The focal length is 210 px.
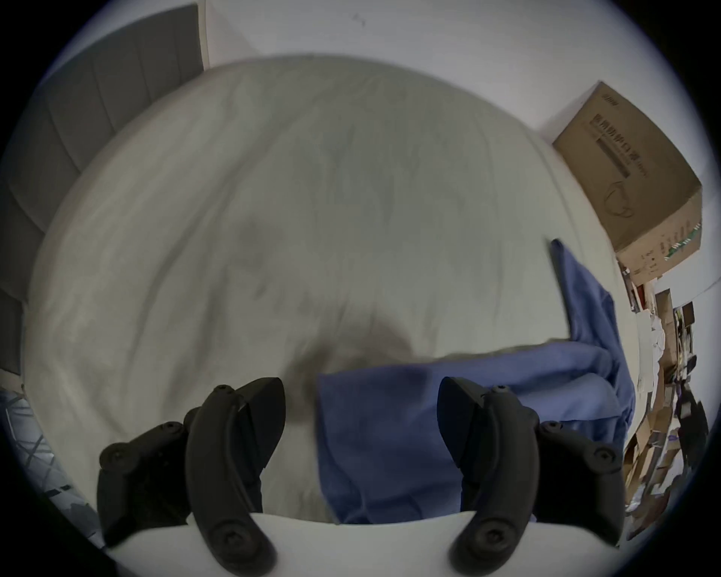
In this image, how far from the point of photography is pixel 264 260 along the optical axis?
125 mm

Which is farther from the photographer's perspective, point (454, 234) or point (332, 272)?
point (454, 234)

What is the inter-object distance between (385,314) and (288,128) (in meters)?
0.213

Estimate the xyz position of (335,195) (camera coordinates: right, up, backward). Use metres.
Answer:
(-0.019, 0.071, -0.152)

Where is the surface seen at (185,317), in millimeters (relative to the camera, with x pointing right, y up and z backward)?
(-108, -18, -102)

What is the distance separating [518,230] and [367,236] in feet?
0.576

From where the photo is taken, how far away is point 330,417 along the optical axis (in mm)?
100

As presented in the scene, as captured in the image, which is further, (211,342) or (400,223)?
(400,223)

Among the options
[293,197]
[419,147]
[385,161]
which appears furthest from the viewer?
[419,147]

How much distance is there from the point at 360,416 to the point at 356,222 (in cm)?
12.4

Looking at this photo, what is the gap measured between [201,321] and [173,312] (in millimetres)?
24

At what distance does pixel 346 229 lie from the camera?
143mm

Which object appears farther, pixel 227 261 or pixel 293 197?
pixel 293 197

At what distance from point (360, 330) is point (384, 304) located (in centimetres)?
2.2

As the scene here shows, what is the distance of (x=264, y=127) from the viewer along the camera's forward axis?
0.173m

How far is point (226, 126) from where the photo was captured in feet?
0.552

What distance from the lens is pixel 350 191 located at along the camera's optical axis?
0.513ft

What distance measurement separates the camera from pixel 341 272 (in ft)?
0.431

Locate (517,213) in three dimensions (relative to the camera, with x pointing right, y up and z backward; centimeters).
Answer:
(18.5, 8.9, -19.7)

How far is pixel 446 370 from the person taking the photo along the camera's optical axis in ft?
0.386

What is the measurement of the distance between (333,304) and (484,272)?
0.123 m

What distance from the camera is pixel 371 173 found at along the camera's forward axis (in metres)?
0.169

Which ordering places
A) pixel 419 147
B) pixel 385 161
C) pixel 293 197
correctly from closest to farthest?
pixel 293 197
pixel 385 161
pixel 419 147
